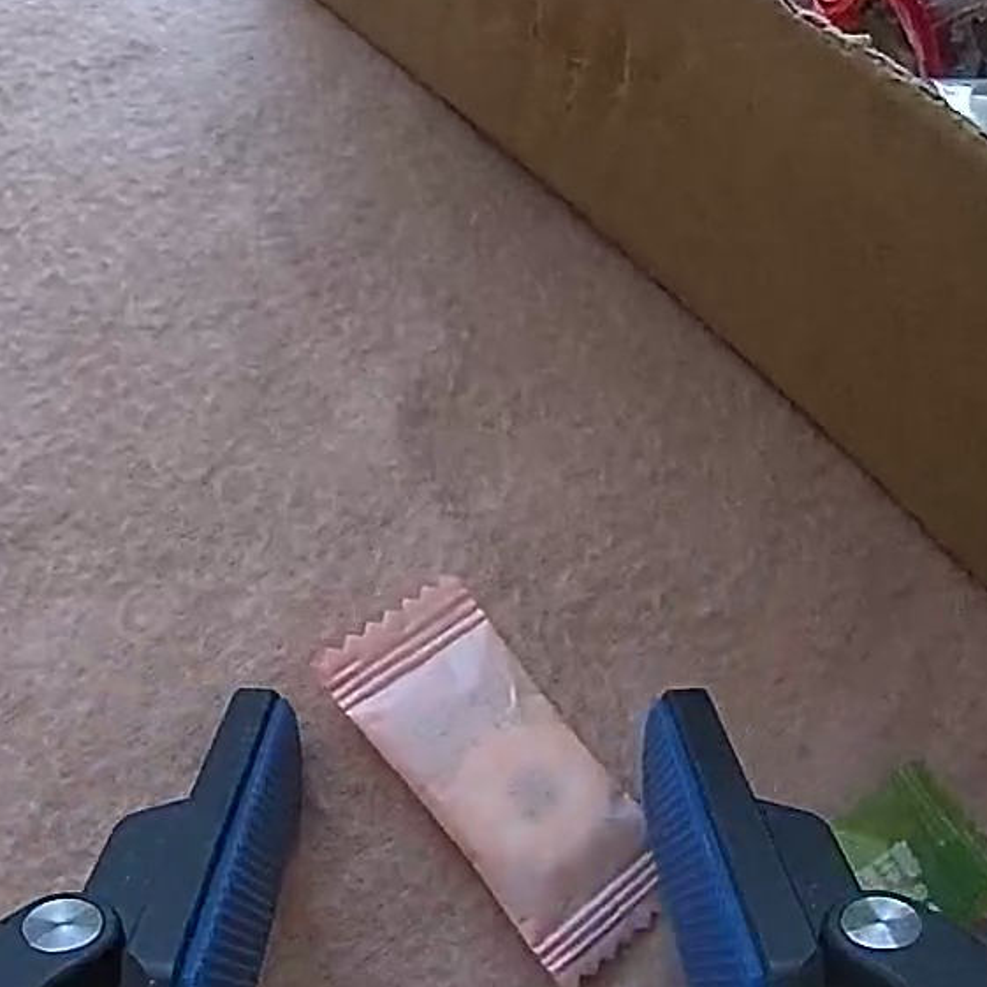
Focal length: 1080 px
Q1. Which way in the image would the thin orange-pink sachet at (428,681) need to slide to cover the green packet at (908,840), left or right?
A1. right

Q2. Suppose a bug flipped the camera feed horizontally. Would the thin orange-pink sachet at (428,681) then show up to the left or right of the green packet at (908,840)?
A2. right

